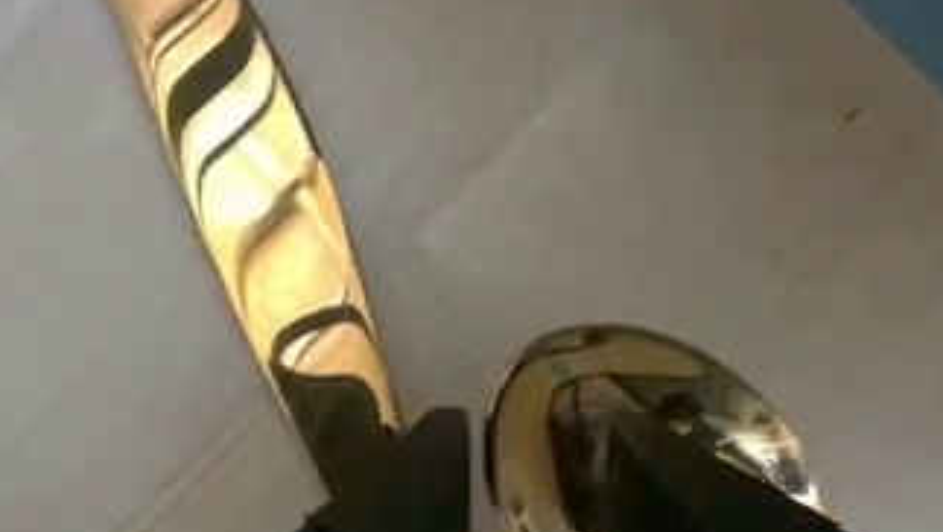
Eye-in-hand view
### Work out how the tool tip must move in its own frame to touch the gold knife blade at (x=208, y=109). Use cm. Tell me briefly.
Travel 3.9cm to the left, 3.5cm up and 3.1cm forward.

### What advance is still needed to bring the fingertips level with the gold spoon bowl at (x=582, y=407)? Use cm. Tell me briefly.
1.7cm more.

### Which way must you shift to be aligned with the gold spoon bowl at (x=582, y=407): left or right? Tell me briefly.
Right, judging by the image.

